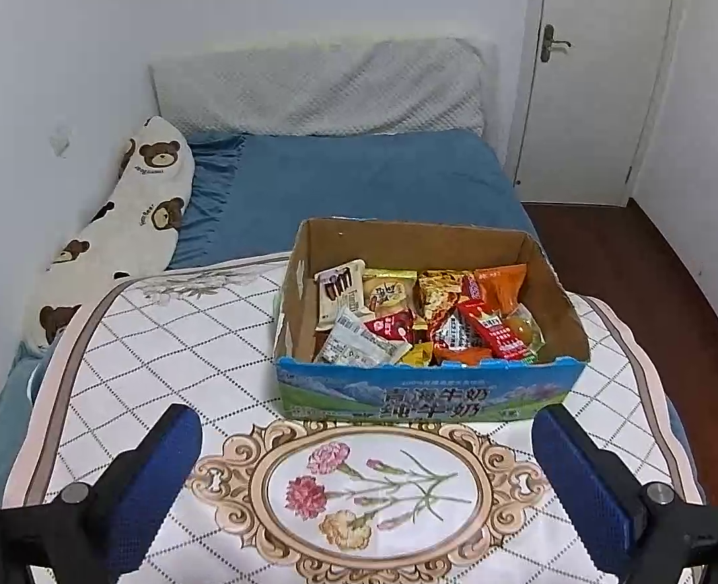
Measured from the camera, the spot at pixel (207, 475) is 384 millimeters away.
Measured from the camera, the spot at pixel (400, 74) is 1553 millimeters away.
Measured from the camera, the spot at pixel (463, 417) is 439 millimeters away.
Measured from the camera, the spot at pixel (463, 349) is 502 millimeters away.
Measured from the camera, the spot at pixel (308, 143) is 1630 millimeters away.
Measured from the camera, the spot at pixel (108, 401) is 415 millimeters away.
